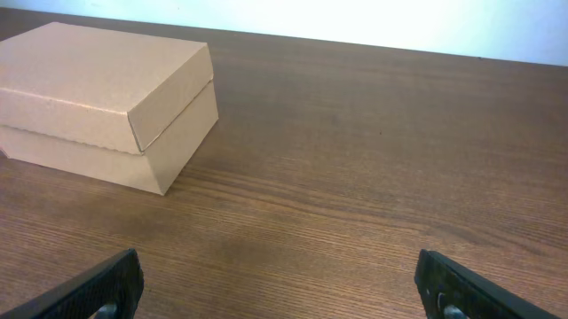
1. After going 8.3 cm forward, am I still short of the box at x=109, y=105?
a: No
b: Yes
b: Yes
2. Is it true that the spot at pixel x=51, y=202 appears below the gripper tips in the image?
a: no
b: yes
a: no
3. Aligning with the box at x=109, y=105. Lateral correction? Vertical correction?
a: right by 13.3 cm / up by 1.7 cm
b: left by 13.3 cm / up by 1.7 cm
b: left by 13.3 cm / up by 1.7 cm
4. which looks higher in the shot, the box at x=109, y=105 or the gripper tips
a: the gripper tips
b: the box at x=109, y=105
b: the box at x=109, y=105
